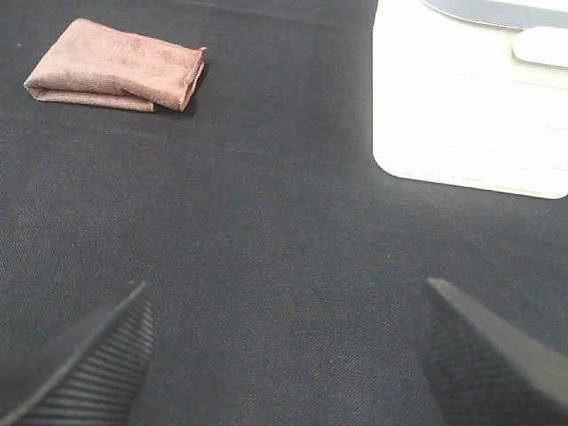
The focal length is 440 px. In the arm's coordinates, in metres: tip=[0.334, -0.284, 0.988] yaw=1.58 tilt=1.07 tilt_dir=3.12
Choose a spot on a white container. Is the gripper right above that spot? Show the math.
White container: at (469, 97)
Going straight down, the gripper lands: below the picture
Gap right in the picture ~ 0.150 m
Gap up in the picture ~ 0.223 m
Picture right, in the arm's axes = (cos(yaw), sin(yaw)) = (cos(1.58), sin(1.58)) = (-0.009, 1.000)
Picture up, in the arm's axes = (-sin(yaw), cos(yaw)) = (-1.000, -0.009)
Move = gap right * picture right + gap up * picture up = 0.150 * (-0.009, 1.000) + 0.223 * (-1.000, -0.009) = (-0.224, 0.148) m
New position = tip + move = (0.334, -0.284) + (-0.224, 0.148) = (0.110, -0.136) m
Length of the move = sqrt((-0.224)**2 + 0.148**2) = 0.268 m
Lined up (within 0.02 m)? 0.268 >= 0.02, so no
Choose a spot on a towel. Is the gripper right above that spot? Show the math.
Towel: at (115, 67)
Going straight down, the gripper lands: below the picture
Gap right in the picture ~ -0.149 m
Gap up in the picture ~ 0.324 m
Picture right, in the arm's axes = (cos(yaw), sin(yaw)) = (cos(1.58), sin(1.58)) = (-0.009, 1.000)
Picture up, in the arm's axes = (-sin(yaw), cos(yaw)) = (-1.000, -0.009)
Move = gap right * picture right + gap up * picture up = -0.149 * (-0.009, 1.000) + 0.324 * (-1.000, -0.009) = (-0.323, -0.152) m
New position = tip + move = (0.334, -0.284) + (-0.323, -0.152) = (0.011, -0.436) m
Length of the move = sqrt((-0.323)**2 + (-0.152)**2) = 0.357 m
Lined up (within 0.02 m)? 0.357 >= 0.02, so no
